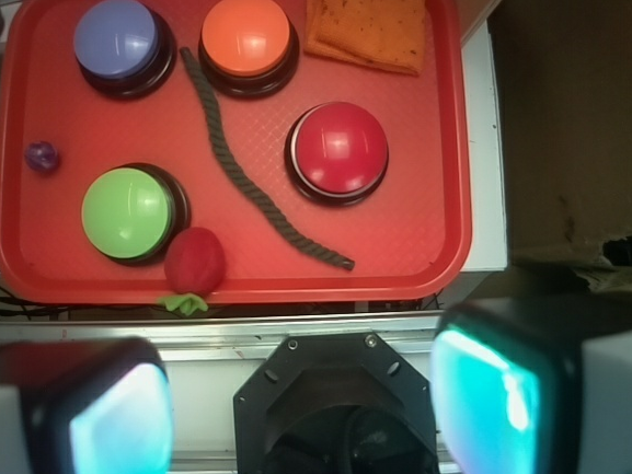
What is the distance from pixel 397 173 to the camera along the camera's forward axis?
1.015ft

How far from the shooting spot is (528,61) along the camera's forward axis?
297 mm

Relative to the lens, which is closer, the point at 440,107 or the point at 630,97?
the point at 630,97

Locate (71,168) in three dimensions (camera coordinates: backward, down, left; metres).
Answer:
(-0.293, -0.059, 0.209)

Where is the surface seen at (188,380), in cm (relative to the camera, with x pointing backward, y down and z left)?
(-28.4, 11.5, 10.2)

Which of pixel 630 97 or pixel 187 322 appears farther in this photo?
pixel 187 322

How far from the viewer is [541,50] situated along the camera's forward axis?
28.0cm

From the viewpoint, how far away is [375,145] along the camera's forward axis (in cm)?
28.5

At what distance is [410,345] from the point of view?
11.19 inches

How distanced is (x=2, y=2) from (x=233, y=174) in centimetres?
30.7

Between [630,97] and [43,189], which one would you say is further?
[43,189]

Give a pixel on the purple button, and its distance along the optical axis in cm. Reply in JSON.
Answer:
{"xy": [123, 41], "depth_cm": 26.8}

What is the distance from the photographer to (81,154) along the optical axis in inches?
11.58

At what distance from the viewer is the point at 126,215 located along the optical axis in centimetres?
26.2

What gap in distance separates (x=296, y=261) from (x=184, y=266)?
0.088 metres

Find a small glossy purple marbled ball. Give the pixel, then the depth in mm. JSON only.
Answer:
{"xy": [42, 158], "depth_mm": 275}

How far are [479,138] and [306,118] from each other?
0.159 metres

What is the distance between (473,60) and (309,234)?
0.223m

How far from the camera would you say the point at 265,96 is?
12.04 inches
